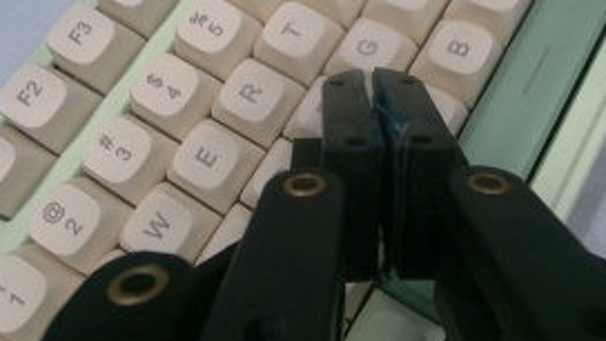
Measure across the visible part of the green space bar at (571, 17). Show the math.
True size: about 1.6 cm
Edge pixels: (538, 0), (600, 32)
Size in pixels = sqrt((600 - 538)^2 + (32 - 0)^2) = 70 px
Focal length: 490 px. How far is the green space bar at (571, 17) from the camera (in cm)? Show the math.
Depth = focal length * true size / size in pixels = 490 * 1.6 / 70 = 11.2 cm
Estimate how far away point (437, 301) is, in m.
0.084
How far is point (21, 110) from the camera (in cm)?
11.5
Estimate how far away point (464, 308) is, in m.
0.074
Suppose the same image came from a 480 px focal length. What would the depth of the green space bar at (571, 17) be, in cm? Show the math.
Depth = focal length * true size / size in pixels = 480 * 1.6 / 70 = 11.0 cm
